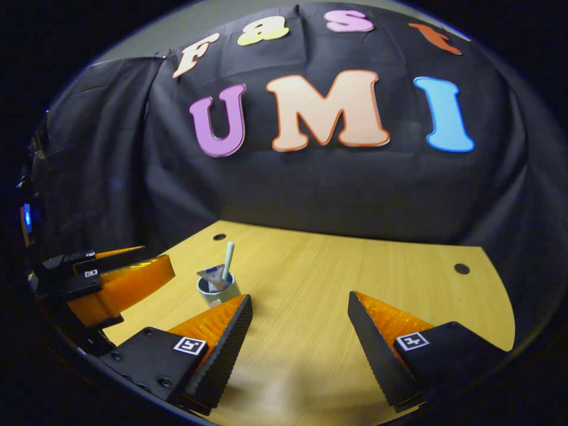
Which of the point at x=276, y=206 or the cup located at x=215, y=290 is the shorter distance from the camera?
(A) the point at x=276, y=206 (B) the cup located at x=215, y=290
(B) the cup located at x=215, y=290
Can you tell if the point at x=279, y=152 is more than 500 mm away from the camera?
(A) No (B) Yes
(B) Yes
which one closer to camera, the point at x=317, y=338 or the point at x=171, y=149?
(A) the point at x=317, y=338 (B) the point at x=171, y=149
(A) the point at x=317, y=338
How far away from the viewer does the point at x=375, y=170 sit?
(A) 496 mm (B) 226 mm
(A) 496 mm
